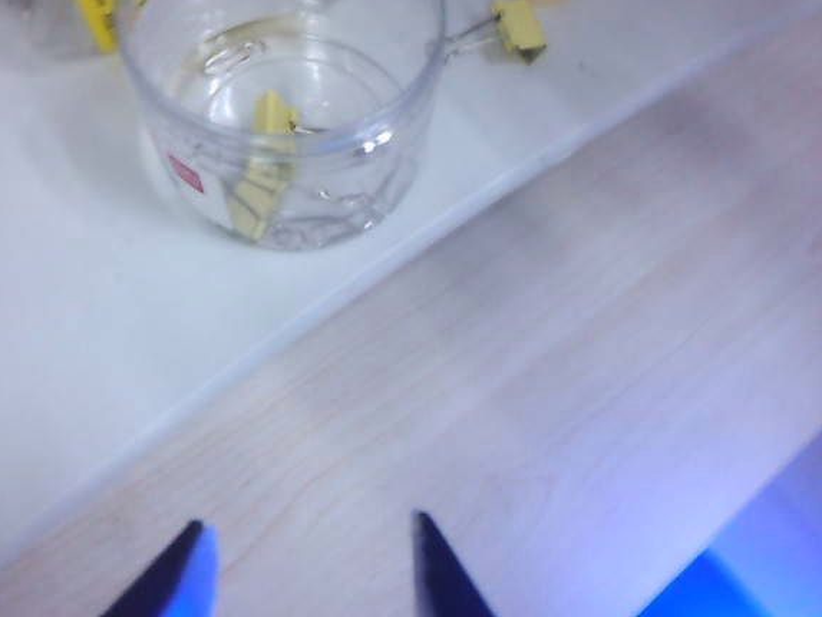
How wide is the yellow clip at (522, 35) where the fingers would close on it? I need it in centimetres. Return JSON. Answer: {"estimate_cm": 1.7}
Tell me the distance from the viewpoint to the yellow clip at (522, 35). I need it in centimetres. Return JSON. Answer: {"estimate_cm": 26.4}
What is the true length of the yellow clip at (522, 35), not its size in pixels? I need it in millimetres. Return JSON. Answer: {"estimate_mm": 27}
